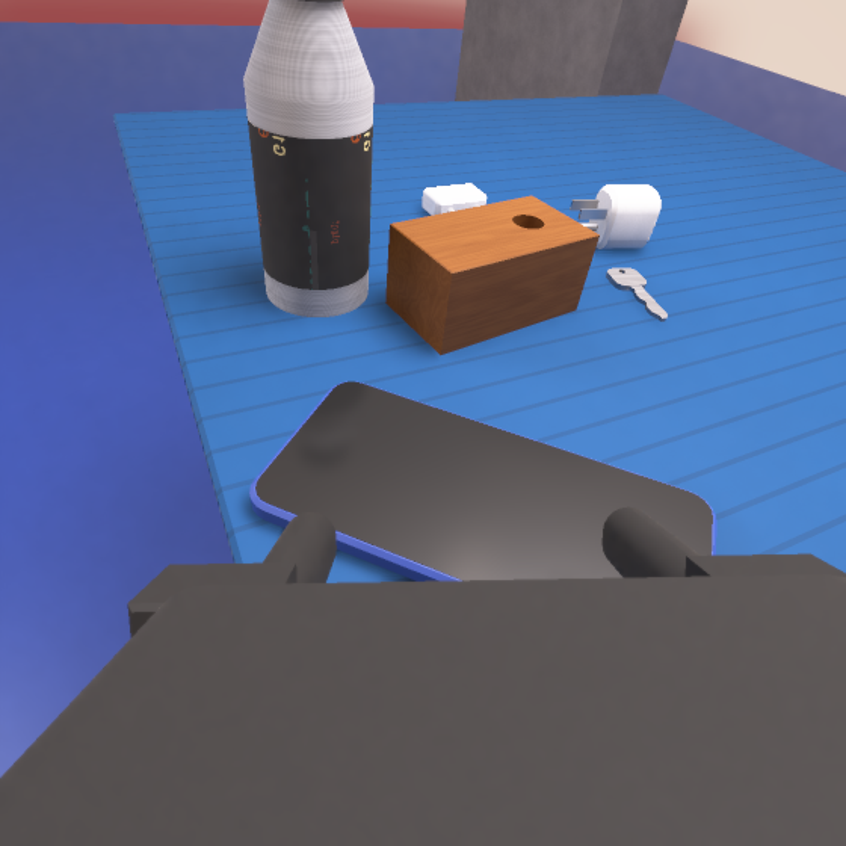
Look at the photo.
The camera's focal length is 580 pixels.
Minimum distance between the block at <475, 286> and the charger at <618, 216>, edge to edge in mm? roughly 45 millimeters
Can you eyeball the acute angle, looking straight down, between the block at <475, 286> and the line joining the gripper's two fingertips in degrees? roughly 33 deg
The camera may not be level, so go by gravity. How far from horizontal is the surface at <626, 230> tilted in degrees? roughly 90 deg
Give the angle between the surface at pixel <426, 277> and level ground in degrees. roughly 90 deg
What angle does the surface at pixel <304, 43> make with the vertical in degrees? roughly 25 deg
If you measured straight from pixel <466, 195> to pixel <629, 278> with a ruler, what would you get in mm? roughly 116 millimeters
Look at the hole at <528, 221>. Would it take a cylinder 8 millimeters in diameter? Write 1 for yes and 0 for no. 1
